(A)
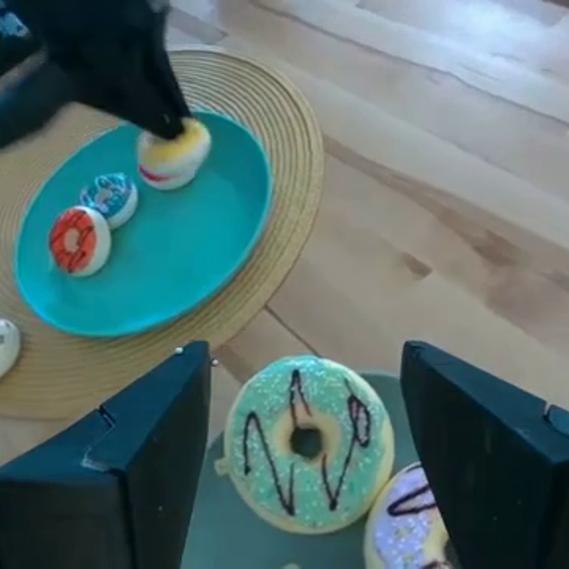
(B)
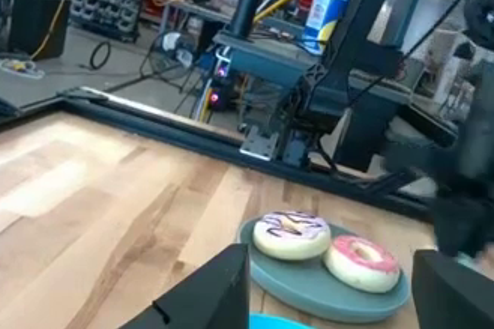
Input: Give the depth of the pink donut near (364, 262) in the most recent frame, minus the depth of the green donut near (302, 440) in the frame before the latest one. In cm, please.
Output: 22.8 centimetres
